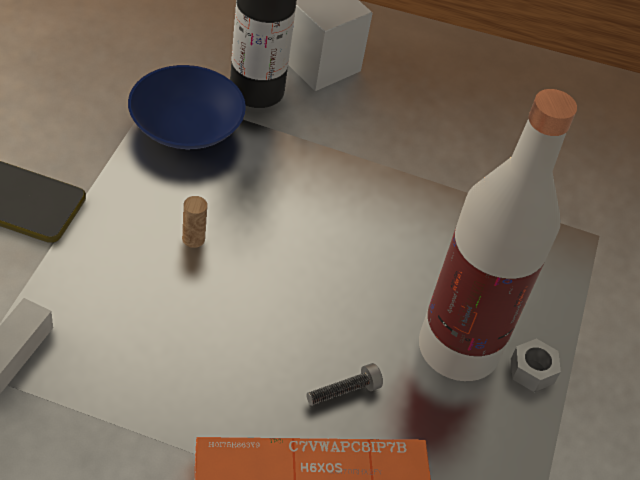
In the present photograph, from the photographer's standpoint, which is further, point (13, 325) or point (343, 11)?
point (343, 11)

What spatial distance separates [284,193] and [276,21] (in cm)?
17.0

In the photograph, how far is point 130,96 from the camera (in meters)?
1.090

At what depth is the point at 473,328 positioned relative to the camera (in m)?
0.894

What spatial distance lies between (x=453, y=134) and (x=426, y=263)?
0.614ft

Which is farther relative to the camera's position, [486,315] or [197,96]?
[197,96]

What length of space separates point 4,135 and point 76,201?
4.77 inches

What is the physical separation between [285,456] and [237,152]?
0.368 metres

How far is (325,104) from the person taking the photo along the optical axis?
1.163 metres

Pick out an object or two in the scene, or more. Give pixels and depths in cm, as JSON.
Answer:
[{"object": "bolt", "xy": [348, 385], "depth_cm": 91.8}, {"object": "nut", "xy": [539, 356], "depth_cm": 97.2}]

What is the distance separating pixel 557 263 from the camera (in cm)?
105.7

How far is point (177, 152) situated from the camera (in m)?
1.089

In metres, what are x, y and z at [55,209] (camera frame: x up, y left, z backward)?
(0.029, 0.249, -1.011)

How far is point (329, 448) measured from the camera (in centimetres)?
85.5

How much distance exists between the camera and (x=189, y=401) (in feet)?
2.974

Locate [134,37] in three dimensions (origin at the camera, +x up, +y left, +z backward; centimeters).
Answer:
(22.5, 20.6, -119.3)

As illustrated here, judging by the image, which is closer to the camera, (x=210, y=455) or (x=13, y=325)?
(x=210, y=455)

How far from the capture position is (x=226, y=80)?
1.124 meters
